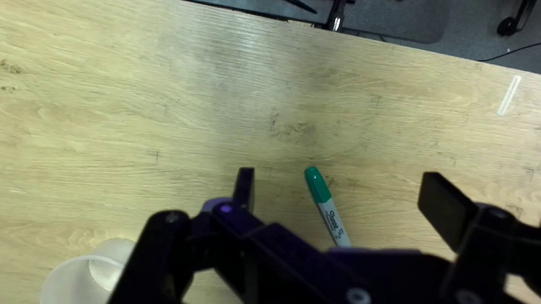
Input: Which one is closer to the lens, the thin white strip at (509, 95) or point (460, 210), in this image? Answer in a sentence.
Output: That would be point (460, 210).
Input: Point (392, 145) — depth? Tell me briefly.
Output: About 0.437m from the camera.
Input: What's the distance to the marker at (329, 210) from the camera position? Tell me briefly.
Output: 0.429m or so.
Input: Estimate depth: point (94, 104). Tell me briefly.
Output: Looks like 0.399m.
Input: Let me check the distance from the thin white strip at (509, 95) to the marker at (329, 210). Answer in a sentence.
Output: I'd say 0.300m.
